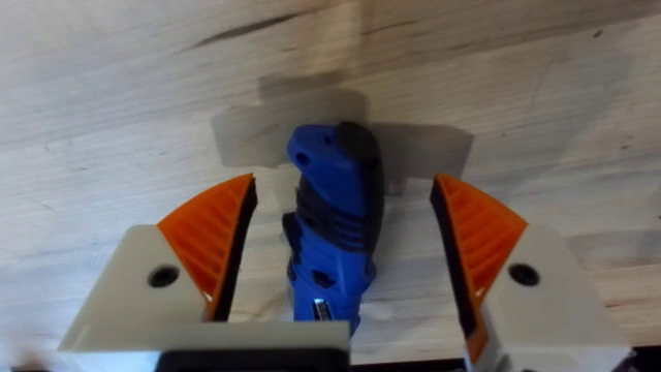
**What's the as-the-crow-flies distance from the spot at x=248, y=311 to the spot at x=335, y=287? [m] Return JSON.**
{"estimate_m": 0.143}

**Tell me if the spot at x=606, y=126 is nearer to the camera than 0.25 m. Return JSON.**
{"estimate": true}

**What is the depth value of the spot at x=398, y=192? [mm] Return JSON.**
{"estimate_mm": 231}

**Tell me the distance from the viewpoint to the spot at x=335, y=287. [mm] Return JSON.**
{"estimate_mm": 225}

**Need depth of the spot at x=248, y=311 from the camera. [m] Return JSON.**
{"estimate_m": 0.334}

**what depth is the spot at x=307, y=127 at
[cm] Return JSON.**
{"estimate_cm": 18.5}

